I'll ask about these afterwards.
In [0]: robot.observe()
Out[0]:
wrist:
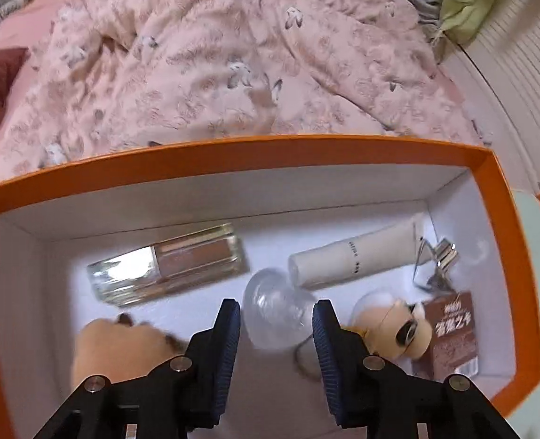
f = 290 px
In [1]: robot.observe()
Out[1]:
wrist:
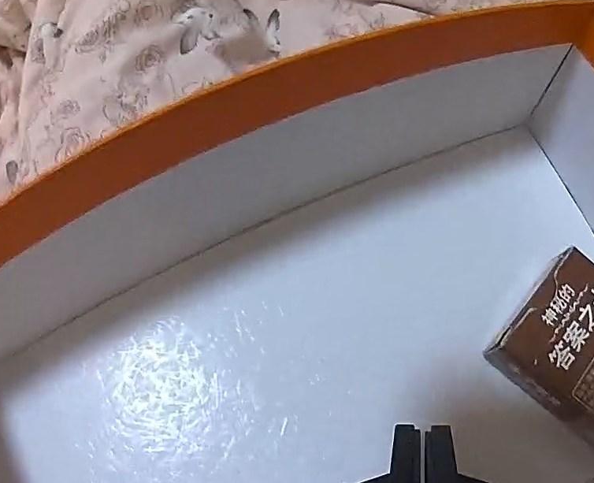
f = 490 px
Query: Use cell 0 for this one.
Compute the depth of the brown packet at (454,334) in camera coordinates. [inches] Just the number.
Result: 5.0
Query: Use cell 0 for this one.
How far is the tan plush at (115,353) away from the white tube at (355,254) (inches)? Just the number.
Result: 4.8
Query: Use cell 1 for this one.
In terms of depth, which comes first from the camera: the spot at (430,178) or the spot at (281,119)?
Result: spot at (281,119)
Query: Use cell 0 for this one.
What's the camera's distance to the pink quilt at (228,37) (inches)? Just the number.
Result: 15.0
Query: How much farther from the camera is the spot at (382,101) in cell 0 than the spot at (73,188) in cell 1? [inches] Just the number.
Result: 15.7
